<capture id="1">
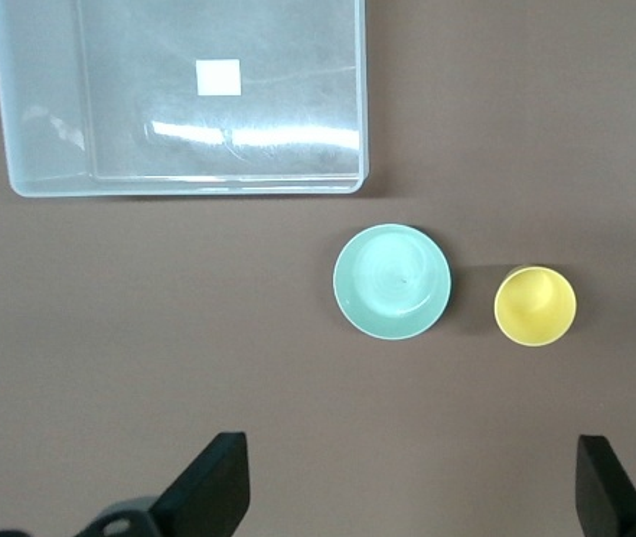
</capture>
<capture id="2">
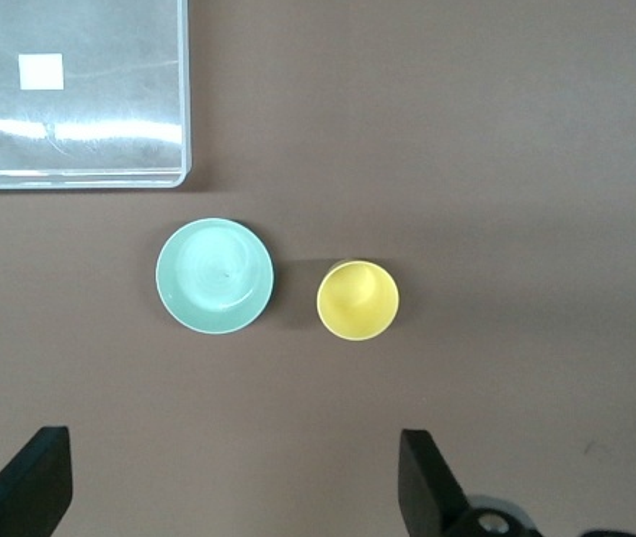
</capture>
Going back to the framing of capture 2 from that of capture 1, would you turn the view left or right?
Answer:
right
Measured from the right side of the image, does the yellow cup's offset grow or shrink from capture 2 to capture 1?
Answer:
shrink
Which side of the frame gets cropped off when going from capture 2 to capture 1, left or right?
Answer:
right
